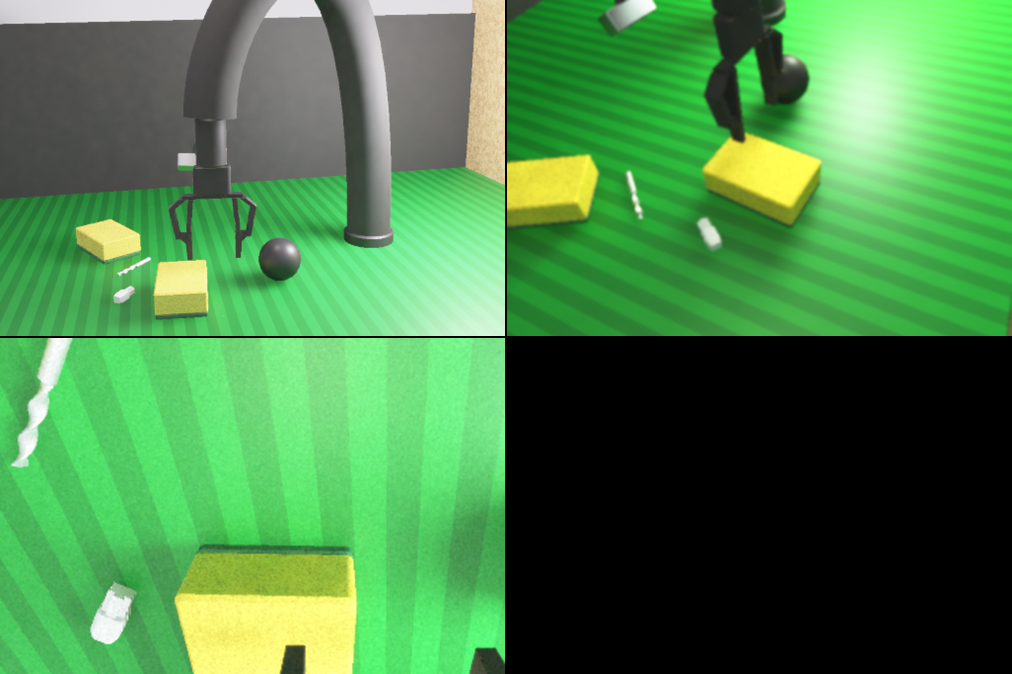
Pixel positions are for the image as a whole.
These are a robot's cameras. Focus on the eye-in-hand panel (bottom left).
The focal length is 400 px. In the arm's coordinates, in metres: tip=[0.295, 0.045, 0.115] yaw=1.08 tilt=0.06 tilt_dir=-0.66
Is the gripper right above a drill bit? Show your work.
Drill bit: pixel (49, 369)
Spot straight below the gripper: (376, 579)
Gap right in the picture: about -0.125 m
Gap up in the picture: about 0.100 m
Picture right, in the arm's axes = (cos(yaw), sin(yaw)) = (cos(1.08), sin(1.08)) = (0.471, 0.882)
Picture up, in the arm's axes = (-sin(yaw), cos(yaw)) = (-0.882, 0.471)
Move = gap right * picture right + gap up * picture up = -0.125 * (0.471, 0.882) + 0.100 * (-0.882, 0.471) = (-0.147, -0.063) m
Goal = tip + move = (0.295, 0.045) + (-0.147, -0.063) = (0.148, -0.018) m
Length of the move = sqrt((-0.147)^2 + (-0.063)^2) = 0.160 m
Lined up (within 0.02 m)? 0.160 >= 0.02, so no
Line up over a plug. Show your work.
Plug: pixel (112, 614)
Spot straight below the gripper: (376, 579)
Gap right in the picture: about -0.132 m
Gap up in the picture: about -0.015 m
Picture right, in the arm's axes = (cos(yaw), sin(yaw)) = (cos(1.08), sin(1.08)) = (0.471, 0.882)
Picture up, in the arm's axes = (-sin(yaw), cos(yaw)) = (-0.882, 0.471)
Move = gap right * picture right + gap up * picture up = -0.132 * (0.471, 0.882) + (-0.015) * (-0.882, 0.471) = (-0.049, -0.123) m
Goal = tip + move = (0.295, 0.045) + (-0.049, -0.123) = (0.246, -0.078) m
Length of the move = sqrt((-0.049)^2 + (-0.123)^2) = 0.132 m
Lined up before moving (within 0.02 m)? 0.132 >= 0.02, so no
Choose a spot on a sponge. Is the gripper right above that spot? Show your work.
Sponge: pixel (254, 628)
Spot straight below the gripper: (376, 579)
Gap right in the picture: about -0.054 m
Gap up in the picture: about 0.005 m, after correcting for the viewing angle (in raw pixels, the point is below the landing spot)
Picture right, in the arm's axes = (cos(yaw), sin(yaw)) = (cos(1.08), sin(1.08)) = (0.471, 0.882)
Picture up, in the arm's axes = (-sin(yaw), cos(yaw)) = (-0.882, 0.471)
Move = gap right * picture right + gap up * picture up = -0.054 * (0.471, 0.882) + 0.005 * (-0.882, 0.471) = (-0.030, -0.045) m
Goal = tip + move = (0.295, 0.045) + (-0.030, -0.045) = (0.265, 0.000) m
Length of the move = sqrt((-0.030)^2 + (-0.045)^2) = 0.054 m
Lined up (within 0.02 m)? 0.054 >= 0.02, so no
